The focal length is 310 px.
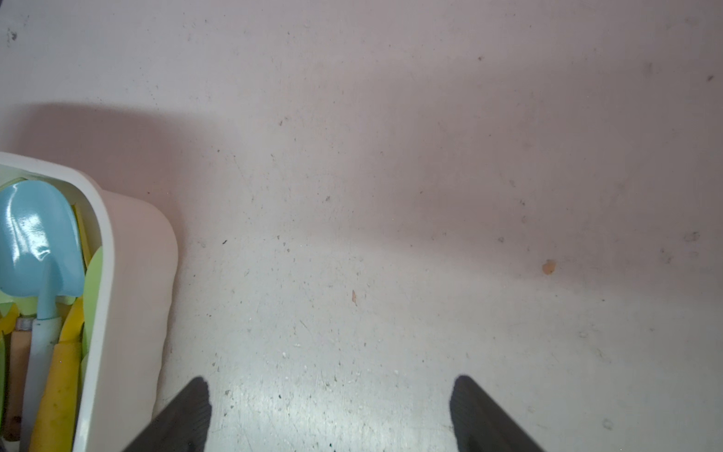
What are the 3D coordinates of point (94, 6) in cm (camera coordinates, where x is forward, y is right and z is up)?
(25.6, -24.7, 18.9)

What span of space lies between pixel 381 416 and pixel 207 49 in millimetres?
276

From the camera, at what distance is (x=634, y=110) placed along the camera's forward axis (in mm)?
181

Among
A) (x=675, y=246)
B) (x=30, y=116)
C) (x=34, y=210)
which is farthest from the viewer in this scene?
(x=30, y=116)

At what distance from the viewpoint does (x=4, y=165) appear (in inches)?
7.01

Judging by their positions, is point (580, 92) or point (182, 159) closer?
point (580, 92)

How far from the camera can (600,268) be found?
18.0cm

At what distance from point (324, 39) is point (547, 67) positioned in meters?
0.140

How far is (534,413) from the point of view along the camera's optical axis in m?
0.182

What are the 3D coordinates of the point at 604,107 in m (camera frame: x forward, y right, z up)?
(0.184, 0.132, 0.061)

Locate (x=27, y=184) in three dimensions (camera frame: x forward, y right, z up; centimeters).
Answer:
(20.0, -24.4, 2.8)

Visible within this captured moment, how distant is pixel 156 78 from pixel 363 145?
0.186 m

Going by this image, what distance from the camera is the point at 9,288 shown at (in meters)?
0.219

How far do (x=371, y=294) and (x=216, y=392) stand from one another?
0.130 meters

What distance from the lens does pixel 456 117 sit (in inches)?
7.74

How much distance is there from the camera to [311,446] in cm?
20.0

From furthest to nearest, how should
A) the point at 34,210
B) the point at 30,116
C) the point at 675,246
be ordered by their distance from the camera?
the point at 30,116 > the point at 34,210 > the point at 675,246

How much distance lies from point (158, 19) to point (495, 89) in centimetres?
27.0

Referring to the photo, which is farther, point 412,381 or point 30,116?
point 30,116

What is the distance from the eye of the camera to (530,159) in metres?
0.189

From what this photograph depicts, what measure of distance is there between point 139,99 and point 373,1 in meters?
0.201

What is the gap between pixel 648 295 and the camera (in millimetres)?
176

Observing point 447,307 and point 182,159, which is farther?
point 182,159
